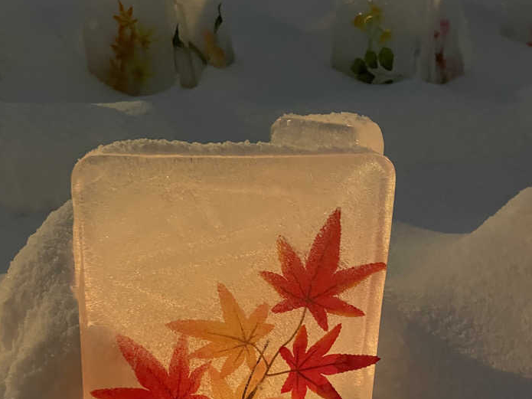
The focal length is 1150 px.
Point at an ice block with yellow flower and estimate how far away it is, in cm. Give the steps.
Pixel: (397, 32)
Endpoints: (334, 26), (465, 39)
Span in pixels = sqrt((465 - 334)^2 + (39 - 26)^2) = 132 px
Real span ≈ 25.2 cm
Depth = focal length * real span / span in pixels = 1150 * 25.2 / 132 = 219.5 cm
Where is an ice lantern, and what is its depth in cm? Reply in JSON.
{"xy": [229, 307], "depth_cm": 95.0}
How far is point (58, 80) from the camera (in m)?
2.113
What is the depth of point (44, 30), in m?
2.206
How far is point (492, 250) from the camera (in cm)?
121.4
